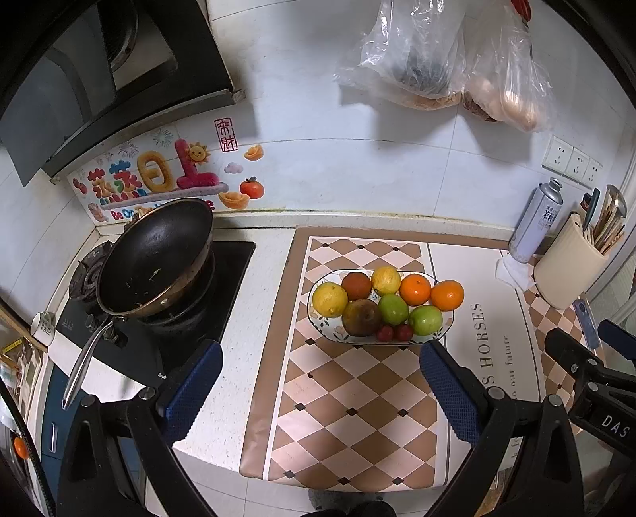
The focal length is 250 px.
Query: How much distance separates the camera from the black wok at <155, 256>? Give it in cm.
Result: 50.3 centimeters
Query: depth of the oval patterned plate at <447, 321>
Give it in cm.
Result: 40.2 centimeters
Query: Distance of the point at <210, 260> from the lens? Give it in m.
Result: 0.485 meters
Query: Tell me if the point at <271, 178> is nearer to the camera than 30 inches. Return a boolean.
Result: true
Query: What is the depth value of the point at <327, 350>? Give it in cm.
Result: 41.6 centimeters
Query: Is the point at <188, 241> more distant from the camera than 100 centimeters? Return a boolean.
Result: false
